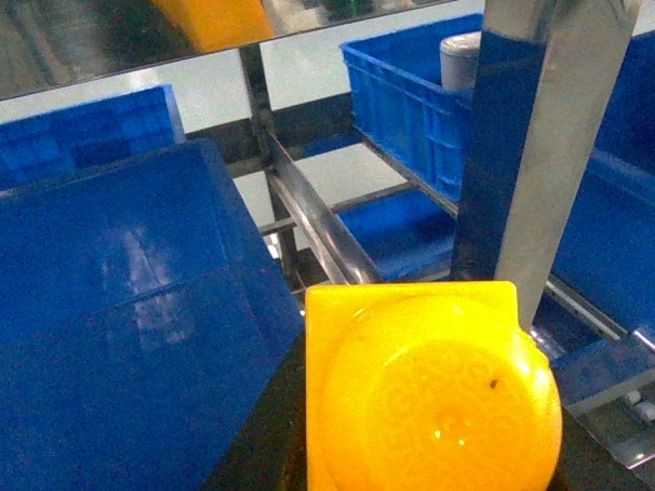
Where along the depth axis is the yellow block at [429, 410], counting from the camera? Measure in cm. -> Roughly 6 centimetres from the viewpoint.
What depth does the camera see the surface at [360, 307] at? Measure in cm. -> It's 8 centimetres away.
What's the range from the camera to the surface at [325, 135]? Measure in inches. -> Its depth is about 41 inches.
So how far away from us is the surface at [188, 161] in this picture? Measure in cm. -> The surface at [188, 161] sits about 54 centimetres away.
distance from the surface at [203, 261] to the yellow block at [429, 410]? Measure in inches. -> The distance is about 22 inches.
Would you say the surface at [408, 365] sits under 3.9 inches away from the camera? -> yes
